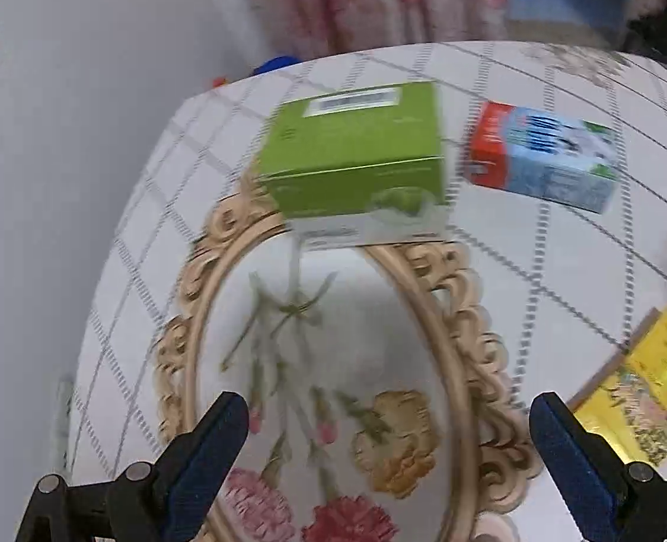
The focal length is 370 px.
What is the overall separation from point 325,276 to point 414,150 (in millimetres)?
95

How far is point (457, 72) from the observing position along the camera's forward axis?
0.264 m

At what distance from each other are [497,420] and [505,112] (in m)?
0.175

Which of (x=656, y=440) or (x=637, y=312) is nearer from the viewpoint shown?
(x=656, y=440)

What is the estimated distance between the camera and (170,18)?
2.194 feet

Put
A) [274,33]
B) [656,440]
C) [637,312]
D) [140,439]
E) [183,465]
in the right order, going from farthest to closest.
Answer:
[274,33] > [140,439] > [637,312] > [656,440] > [183,465]

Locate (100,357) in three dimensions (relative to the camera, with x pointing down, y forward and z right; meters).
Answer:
(0.065, 0.246, -0.192)

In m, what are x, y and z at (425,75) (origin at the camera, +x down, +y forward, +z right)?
(-0.168, 0.272, 0.072)

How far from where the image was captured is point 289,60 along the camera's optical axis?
0.845 m

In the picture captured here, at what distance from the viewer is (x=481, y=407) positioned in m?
0.154

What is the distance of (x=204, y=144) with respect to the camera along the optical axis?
1.045ft

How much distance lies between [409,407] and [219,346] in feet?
0.393

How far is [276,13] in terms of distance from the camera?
70.8 centimetres

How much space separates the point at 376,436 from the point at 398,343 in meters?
0.049

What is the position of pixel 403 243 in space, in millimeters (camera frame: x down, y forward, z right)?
(-16, 206, 40)

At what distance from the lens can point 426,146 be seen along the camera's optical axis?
0.462ft

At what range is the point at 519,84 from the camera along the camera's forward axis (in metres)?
0.240

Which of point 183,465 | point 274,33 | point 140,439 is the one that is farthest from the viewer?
point 274,33

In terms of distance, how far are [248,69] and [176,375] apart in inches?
43.38

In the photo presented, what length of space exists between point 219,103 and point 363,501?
1.238ft

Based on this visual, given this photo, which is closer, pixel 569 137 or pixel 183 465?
pixel 183 465

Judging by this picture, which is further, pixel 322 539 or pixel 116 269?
pixel 116 269

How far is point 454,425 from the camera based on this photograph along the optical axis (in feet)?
0.505
